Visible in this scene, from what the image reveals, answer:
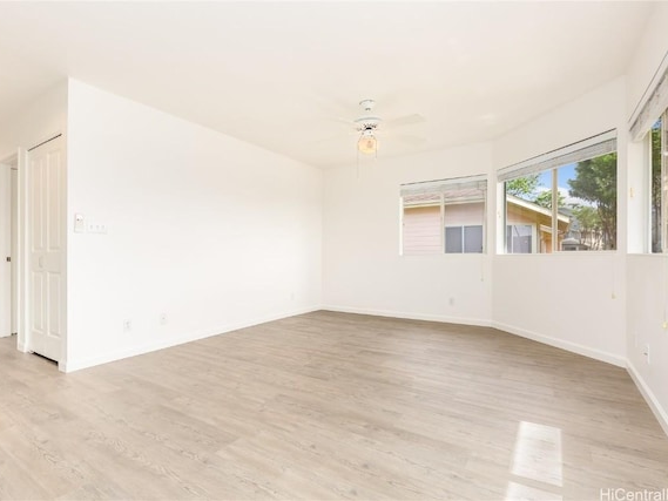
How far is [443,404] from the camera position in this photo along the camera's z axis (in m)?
2.49

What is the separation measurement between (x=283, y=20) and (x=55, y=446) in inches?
117

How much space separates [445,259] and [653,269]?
118 inches

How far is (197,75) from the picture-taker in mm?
3065

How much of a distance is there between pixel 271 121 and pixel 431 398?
11.3 feet

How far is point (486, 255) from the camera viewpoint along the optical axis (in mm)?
5190

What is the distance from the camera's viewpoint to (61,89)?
3.13 metres

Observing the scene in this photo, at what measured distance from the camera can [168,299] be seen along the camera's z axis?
3959mm

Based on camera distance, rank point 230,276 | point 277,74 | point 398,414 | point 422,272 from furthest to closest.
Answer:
point 422,272 > point 230,276 > point 277,74 > point 398,414

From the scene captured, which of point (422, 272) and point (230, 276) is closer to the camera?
point (230, 276)

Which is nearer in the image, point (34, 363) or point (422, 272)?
point (34, 363)

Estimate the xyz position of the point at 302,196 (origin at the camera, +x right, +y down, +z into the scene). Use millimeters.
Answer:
(-588, -982, 6251)

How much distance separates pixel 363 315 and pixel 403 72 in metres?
4.12

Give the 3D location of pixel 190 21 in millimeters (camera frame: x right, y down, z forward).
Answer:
(-989, -1574, 2331)

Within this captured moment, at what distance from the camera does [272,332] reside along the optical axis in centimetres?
467

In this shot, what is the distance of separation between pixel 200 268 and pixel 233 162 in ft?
5.18

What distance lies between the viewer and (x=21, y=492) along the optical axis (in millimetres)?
1512

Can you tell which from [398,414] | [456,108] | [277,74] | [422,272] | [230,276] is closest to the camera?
[398,414]

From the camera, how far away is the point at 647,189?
3.10m

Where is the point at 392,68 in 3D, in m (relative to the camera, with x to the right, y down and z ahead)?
(0.50, -1.57, 2.99)

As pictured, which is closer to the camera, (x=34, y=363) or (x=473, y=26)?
(x=473, y=26)

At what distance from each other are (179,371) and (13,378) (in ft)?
4.49

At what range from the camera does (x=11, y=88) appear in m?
3.21
